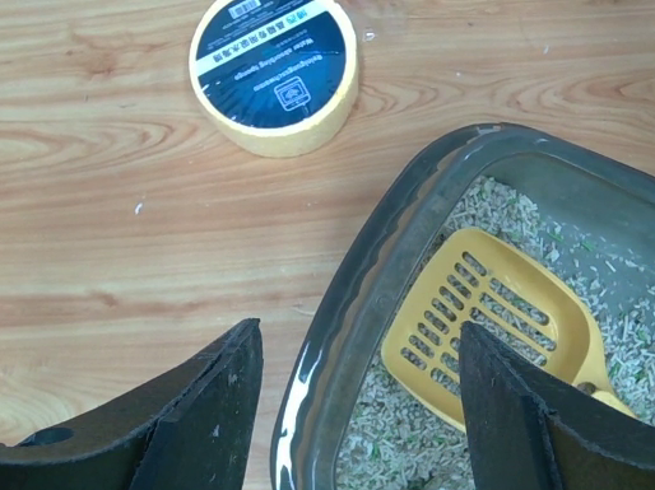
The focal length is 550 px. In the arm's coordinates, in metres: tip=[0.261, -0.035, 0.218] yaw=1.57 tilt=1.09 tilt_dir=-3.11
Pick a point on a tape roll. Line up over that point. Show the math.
Tape roll: pixel (273, 51)
Going straight down, the gripper lands at: (369, 349)
Offset right in the picture ≈ -0.064 m
Offset up in the picture ≈ 0.186 m
Picture right, in the arm's axes = (cos(yaw), sin(yaw)) = (cos(1.57), sin(1.57)) = (0.001, 1.000)
Picture up, in the arm's axes = (-sin(yaw), cos(yaw)) = (-1.000, 0.001)
Move = offset right × picture right + offset up × picture up = -0.064 × (0.001, 1.000) + 0.186 × (-1.000, 0.001) = (-0.186, -0.064) m
Goal = tip + move = (0.261, -0.035) + (-0.186, -0.064) = (0.075, -0.099) m
Distance to move = √((-0.186)² + (-0.064)²) = 0.197 m
Lined up already (within 0.02 m)? 0.197 ≥ 0.02, so no
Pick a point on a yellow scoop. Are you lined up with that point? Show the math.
Yellow scoop: pixel (483, 284)
Going straight down, the gripper lands at: (369, 349)
Offset right in the picture ≈ 0.065 m
Offset up in the picture ≈ 0.044 m
Picture right, in the arm's axes = (cos(yaw), sin(yaw)) = (cos(1.57), sin(1.57)) = (0.001, 1.000)
Picture up, in the arm's axes = (-sin(yaw), cos(yaw)) = (-1.000, 0.001)
Move = offset right × picture right + offset up × picture up = 0.065 × (0.001, 1.000) + 0.044 × (-1.000, 0.001) = (-0.044, 0.065) m
Goal = tip + move = (0.261, -0.035) + (-0.044, 0.065) = (0.217, 0.030) m
Distance to move = √((-0.044)² + 0.065²) = 0.078 m
Lined up (within 0.02 m)? 0.078 ≥ 0.02, so no
